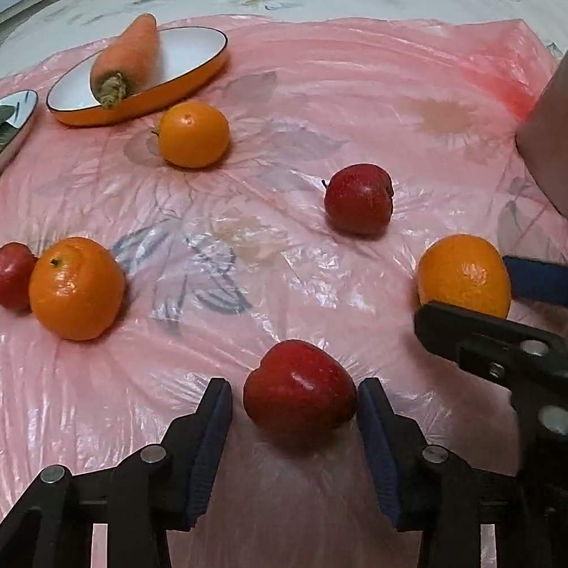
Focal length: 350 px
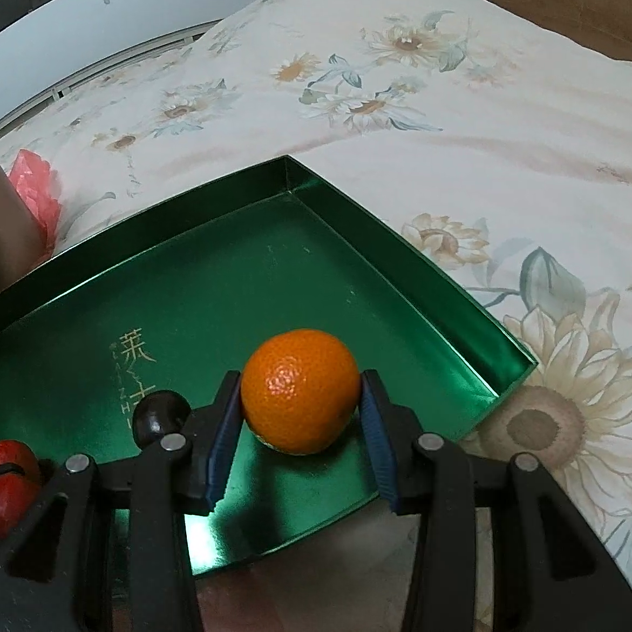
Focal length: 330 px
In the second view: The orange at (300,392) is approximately 1.5 inches in width.
